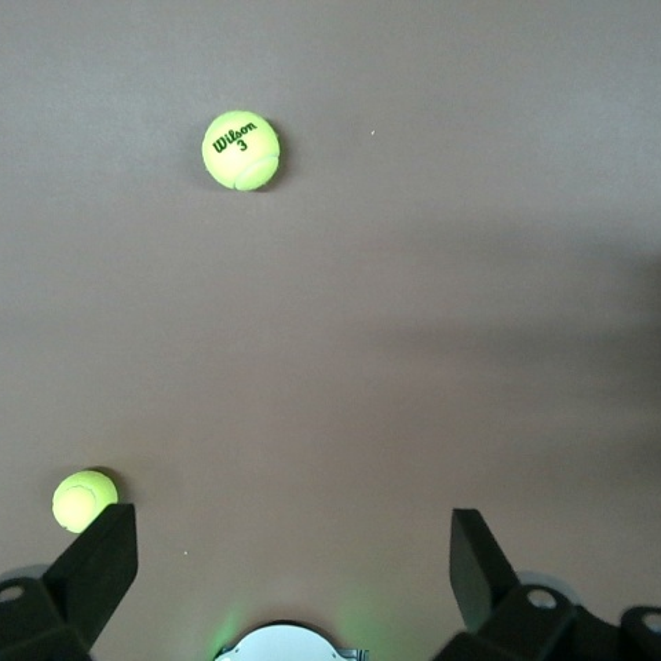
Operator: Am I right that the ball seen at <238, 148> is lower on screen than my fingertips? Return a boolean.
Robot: false
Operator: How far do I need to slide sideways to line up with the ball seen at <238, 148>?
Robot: 2.6 in left
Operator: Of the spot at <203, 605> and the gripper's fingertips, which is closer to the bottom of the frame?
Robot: the spot at <203, 605>
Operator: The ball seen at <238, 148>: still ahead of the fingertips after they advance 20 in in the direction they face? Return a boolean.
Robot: false
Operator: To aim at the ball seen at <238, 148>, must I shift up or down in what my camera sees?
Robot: up
